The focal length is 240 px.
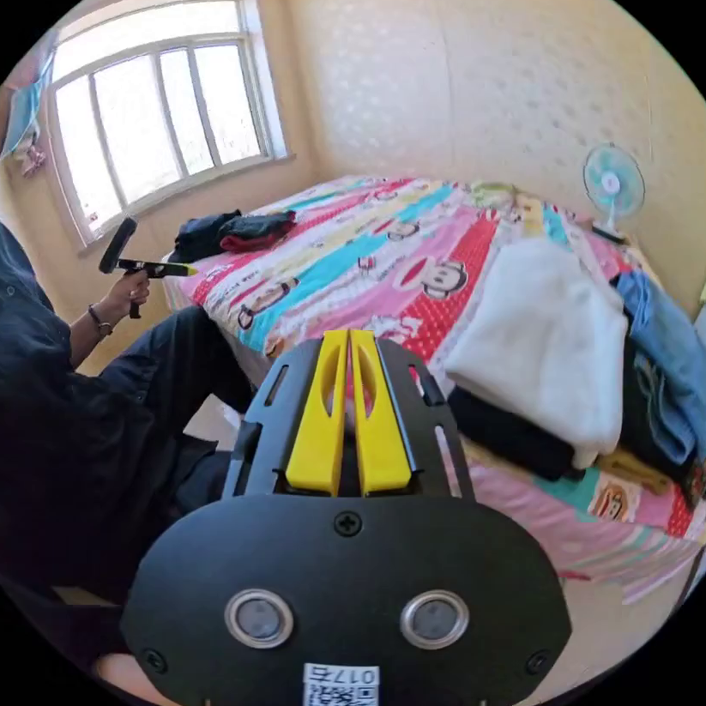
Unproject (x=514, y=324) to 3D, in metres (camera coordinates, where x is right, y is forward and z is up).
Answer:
(0.171, 0.221, 0.028)

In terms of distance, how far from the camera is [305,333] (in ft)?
1.378

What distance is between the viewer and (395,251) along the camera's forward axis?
63.6cm

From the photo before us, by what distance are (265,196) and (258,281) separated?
4.648ft

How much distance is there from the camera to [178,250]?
2.420 ft

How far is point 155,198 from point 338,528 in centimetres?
185.9

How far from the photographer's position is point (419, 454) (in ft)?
0.218

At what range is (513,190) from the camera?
925 mm

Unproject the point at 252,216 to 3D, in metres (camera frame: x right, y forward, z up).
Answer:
(-0.399, 0.811, 0.539)

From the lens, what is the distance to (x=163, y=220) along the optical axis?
3.491 ft

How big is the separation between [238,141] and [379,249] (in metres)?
1.745

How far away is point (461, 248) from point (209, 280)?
29.64 inches

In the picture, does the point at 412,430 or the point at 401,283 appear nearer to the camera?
the point at 412,430

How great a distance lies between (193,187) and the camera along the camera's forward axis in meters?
1.110

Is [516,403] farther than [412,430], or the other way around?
[516,403]

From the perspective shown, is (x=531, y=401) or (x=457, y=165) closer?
(x=531, y=401)

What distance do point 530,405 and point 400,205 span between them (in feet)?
3.332

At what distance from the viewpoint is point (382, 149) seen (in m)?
1.302

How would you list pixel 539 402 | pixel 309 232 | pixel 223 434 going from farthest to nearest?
pixel 223 434, pixel 309 232, pixel 539 402

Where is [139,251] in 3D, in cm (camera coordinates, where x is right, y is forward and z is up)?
(-130.5, 102.7, 59.8)

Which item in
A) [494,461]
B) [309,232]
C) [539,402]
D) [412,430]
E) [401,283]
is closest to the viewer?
[412,430]

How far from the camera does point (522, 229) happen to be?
2.273 ft

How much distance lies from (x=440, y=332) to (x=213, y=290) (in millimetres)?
591
